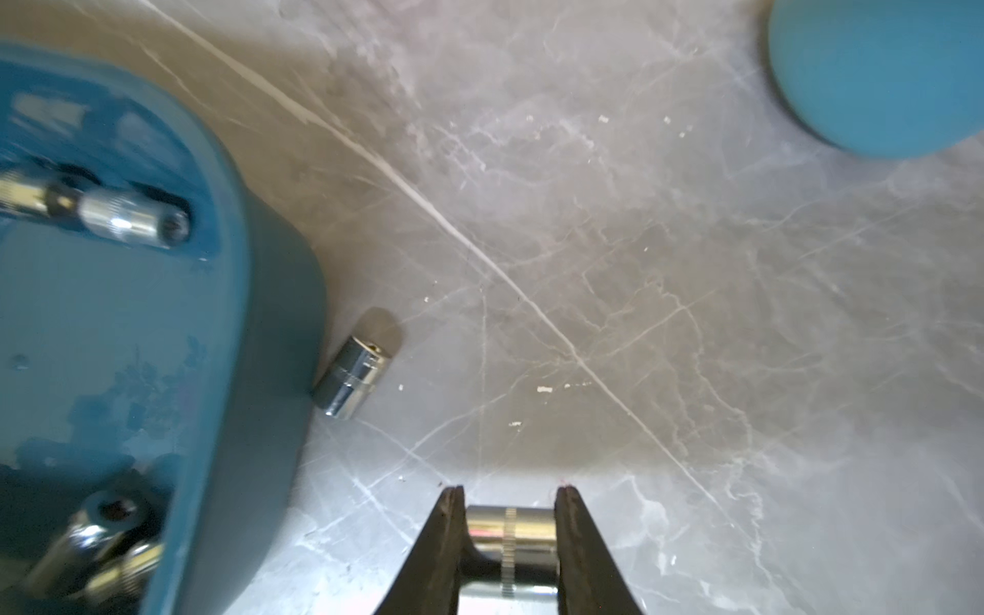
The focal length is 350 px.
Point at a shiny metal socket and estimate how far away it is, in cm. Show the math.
Position in the image: (360, 362)
Opposite edges: (329, 365), (370, 392)
Size in the image = √((370 − 329)² + (392 − 365)²) = 49 px
Physical size ≈ 1.7 cm
Distance = focal length × physical size / size in the image = 350 × 1.7 / 49 = 12.1 cm
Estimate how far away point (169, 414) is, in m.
0.133
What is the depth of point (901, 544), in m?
0.142
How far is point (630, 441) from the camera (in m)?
0.142
